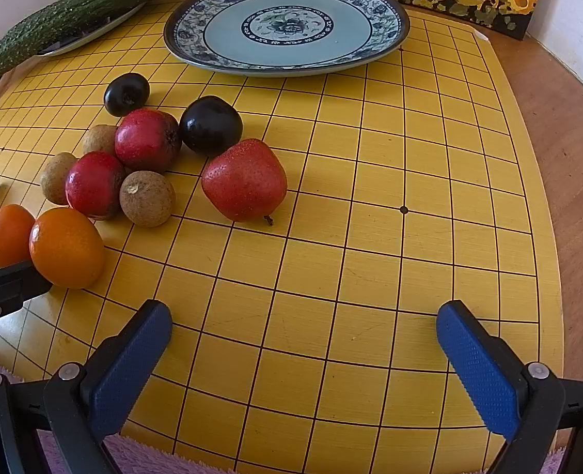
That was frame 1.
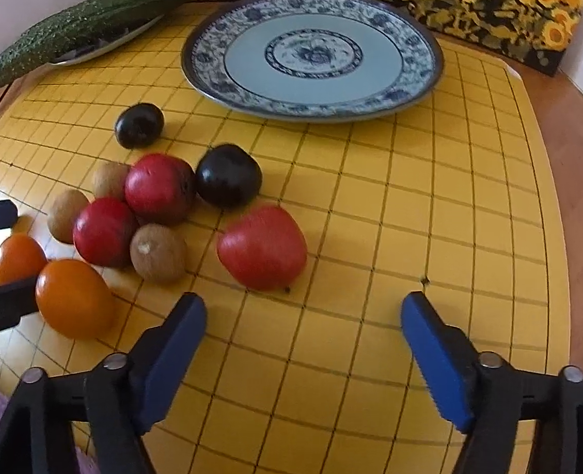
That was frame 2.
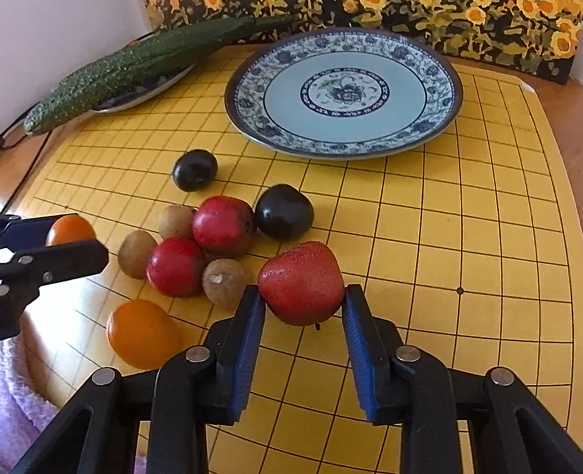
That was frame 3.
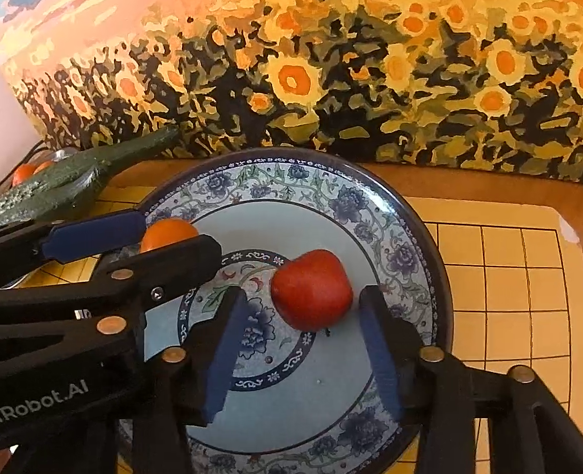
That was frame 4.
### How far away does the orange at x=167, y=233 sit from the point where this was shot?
~13.7 centimeters

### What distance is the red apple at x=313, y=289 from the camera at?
~11.6 centimeters

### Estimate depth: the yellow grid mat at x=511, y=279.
~12.3 centimeters

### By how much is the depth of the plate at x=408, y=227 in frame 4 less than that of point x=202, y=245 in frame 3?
2.2 centimeters

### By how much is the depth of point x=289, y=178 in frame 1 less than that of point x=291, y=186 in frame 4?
2.3 centimeters

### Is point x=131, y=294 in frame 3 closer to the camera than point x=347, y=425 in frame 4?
no

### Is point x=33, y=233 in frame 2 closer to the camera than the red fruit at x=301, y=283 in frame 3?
no

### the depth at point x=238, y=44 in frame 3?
~31.3 centimeters

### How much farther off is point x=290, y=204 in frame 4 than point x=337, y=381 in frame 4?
~4.6 centimeters

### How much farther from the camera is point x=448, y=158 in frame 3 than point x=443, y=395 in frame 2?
10.7 centimeters

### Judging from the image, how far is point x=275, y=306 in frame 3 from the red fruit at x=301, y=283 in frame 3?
~1.3 centimeters

